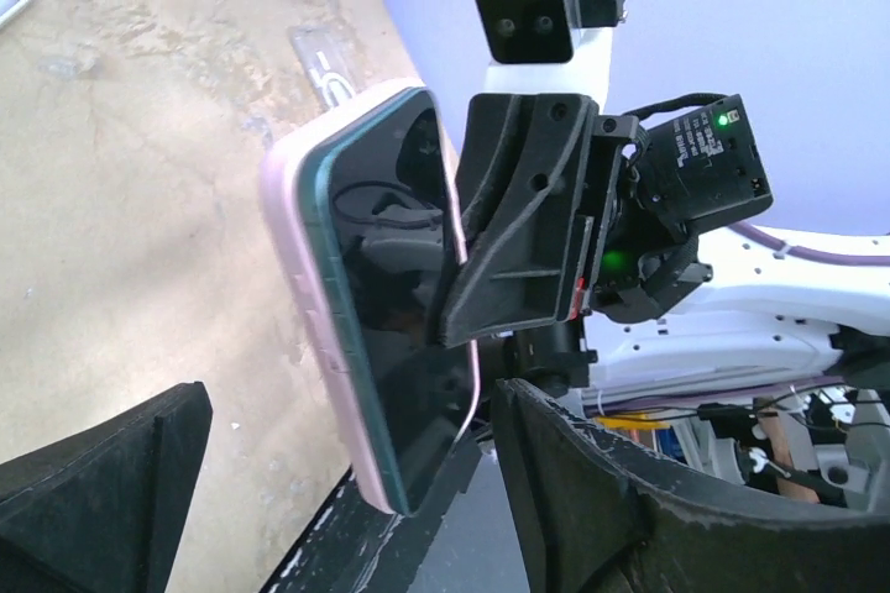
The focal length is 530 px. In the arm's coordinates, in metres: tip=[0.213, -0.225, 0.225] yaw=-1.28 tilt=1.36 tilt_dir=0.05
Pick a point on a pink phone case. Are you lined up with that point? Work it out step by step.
Pink phone case: at (286, 157)
Where the gripper would land if lowered straight down: (57, 458)
Gap right in the picture: about -0.041 m (measured parallel to the ground, though from here the point appears right of the landing spot)
Gap up in the picture: about 0.048 m
Picture right, in the arm's axes = (cos(yaw), sin(yaw)) = (cos(-1.28), sin(-1.28)) = (0.287, -0.958)
Picture up, in the arm's axes = (-sin(yaw), cos(yaw)) = (0.958, 0.287)
Move = gap right * picture right + gap up * picture up = -0.041 * (0.287, -0.958) + 0.048 * (0.958, 0.287) = (0.034, 0.053) m
Target = tip + move = (0.213, -0.225) + (0.034, 0.053) = (0.247, -0.172) m
Distance to move = sqrt(0.034^2 + 0.053^2) = 0.063 m
Lined up (within 0.02 m)? 0.063 >= 0.02, so no
